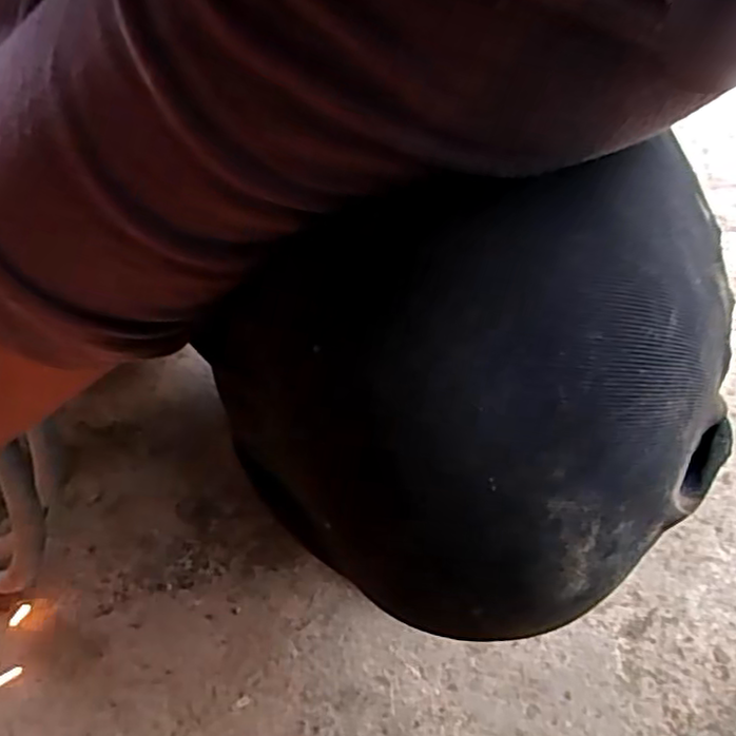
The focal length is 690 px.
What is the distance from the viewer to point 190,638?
0.517 m

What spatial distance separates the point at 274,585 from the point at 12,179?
412mm

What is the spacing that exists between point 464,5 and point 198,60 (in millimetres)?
55

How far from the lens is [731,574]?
461 mm

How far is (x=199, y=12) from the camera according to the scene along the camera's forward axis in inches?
5.80

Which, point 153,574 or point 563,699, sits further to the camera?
point 153,574

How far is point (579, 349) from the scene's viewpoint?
5.51 inches

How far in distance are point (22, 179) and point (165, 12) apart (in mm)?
58

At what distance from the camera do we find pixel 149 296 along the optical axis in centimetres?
19.9

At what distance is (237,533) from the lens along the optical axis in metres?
0.572

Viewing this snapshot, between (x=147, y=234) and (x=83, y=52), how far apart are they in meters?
0.041

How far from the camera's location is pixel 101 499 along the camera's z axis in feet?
2.008

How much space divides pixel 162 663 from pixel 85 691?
56 millimetres

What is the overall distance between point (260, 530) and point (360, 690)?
16.2cm

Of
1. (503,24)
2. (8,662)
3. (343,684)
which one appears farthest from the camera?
(8,662)

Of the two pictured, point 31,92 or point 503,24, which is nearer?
point 503,24

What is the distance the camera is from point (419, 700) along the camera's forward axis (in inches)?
17.90

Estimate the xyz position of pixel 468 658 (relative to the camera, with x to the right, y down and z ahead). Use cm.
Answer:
(7.2, 20.7, 46.7)

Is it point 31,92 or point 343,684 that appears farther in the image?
point 343,684

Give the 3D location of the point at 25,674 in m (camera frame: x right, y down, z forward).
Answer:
(-0.251, 0.228, 0.511)

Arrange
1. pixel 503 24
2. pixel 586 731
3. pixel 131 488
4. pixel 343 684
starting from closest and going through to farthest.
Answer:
1. pixel 503 24
2. pixel 586 731
3. pixel 343 684
4. pixel 131 488

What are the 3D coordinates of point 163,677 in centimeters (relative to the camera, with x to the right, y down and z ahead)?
(-14.8, 22.8, 49.9)

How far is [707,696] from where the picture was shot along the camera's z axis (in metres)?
0.415
